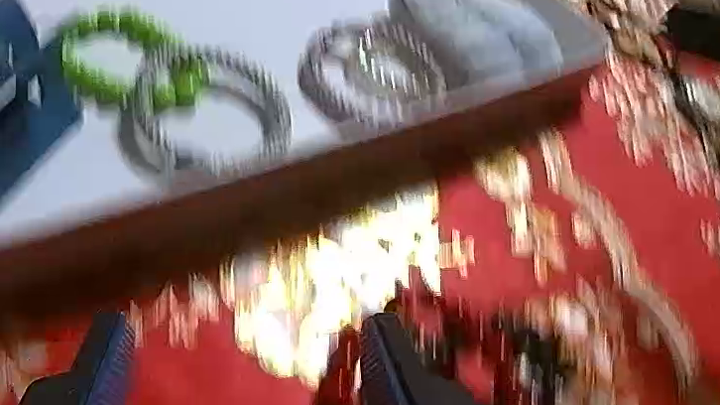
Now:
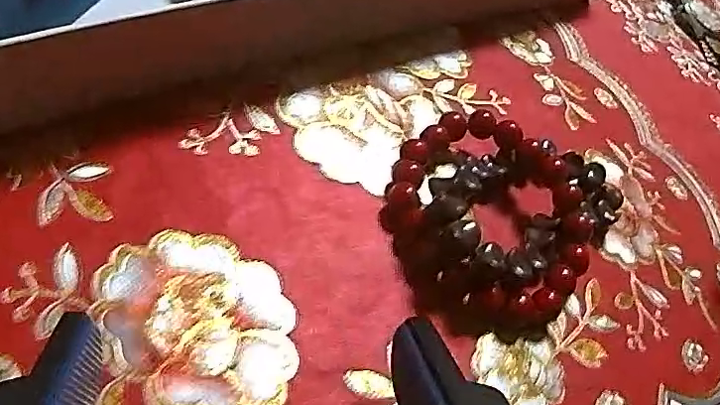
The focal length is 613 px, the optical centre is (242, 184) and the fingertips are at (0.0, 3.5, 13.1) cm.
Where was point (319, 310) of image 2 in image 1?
out of view
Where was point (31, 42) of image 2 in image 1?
out of view
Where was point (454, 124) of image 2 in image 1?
[401, 298]
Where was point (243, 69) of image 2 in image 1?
[190, 235]
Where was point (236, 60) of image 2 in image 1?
[182, 230]
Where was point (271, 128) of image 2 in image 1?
[211, 311]
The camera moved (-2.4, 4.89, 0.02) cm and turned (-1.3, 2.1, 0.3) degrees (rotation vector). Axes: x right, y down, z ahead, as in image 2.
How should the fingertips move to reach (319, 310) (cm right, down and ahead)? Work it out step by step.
In image 1: out of view, so can't triangulate
Depth ≈ 14.3 cm
Right of the camera = (x - centre x) × depth / focal length = (319 - 242) × 14.3 / 613 = 1.8 cm
Down from the camera = (y - centre y) × depth / focal length = (310 - 184) × 14.3 / 613 = 2.9 cm
Offset = (right, down, depth) - fingertips = (1.8, 2.9, 14.3) - (0.0, 3.5, 13.1) = (1.8, -0.6, 1.2) cm
Is that point where the fingertips would close? maybe
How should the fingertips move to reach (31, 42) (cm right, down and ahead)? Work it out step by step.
In image 1: out of view, so can't triangulate
Depth ≈ 14.1 cm
Right of the camera ≈ -5.2 cm
Down from the camera ≈ -3.5 cm
Offset = (right, down, depth) - fingertips = (-5.2, -3.5, 14.1) - (0.0, 3.5, 13.1) = (-5.2, -7.0, 1.0) cm
Is that point where the fingertips would close? no
